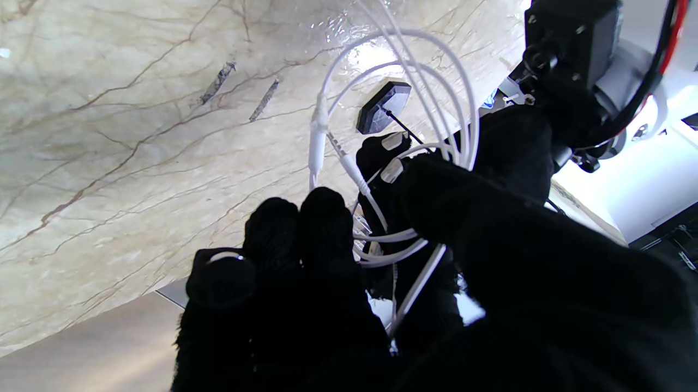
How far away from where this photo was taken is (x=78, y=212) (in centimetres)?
23.4

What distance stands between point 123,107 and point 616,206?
14.803 ft

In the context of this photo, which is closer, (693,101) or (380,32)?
(693,101)

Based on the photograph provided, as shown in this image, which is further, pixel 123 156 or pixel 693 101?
pixel 123 156

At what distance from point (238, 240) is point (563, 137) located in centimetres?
43.8

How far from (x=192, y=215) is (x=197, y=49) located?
0.663 feet

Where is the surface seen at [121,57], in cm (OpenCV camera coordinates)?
(-13.3, -8.1, 17.3)

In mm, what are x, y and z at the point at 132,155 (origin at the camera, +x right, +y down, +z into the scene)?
(-167, -31, 228)

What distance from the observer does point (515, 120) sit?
0.176 meters

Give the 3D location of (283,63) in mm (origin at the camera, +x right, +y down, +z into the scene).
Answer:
(-57, -115, 259)

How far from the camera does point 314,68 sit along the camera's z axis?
0.289m

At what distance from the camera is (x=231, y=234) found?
1.449 feet

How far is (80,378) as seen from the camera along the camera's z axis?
1.141 feet

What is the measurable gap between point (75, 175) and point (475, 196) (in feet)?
0.865

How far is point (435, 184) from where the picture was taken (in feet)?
0.273

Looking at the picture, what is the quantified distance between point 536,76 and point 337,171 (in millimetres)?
377

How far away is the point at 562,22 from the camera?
142 millimetres

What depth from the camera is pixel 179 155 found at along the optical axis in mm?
260

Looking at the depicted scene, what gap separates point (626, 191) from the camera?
327.1 cm

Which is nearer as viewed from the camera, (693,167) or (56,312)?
(56,312)

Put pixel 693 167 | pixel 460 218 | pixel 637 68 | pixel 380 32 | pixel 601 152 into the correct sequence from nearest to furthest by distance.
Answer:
pixel 460 218 < pixel 637 68 < pixel 601 152 < pixel 380 32 < pixel 693 167

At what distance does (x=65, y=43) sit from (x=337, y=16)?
0.190 m

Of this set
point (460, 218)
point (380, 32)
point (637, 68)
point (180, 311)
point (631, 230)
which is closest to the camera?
point (460, 218)
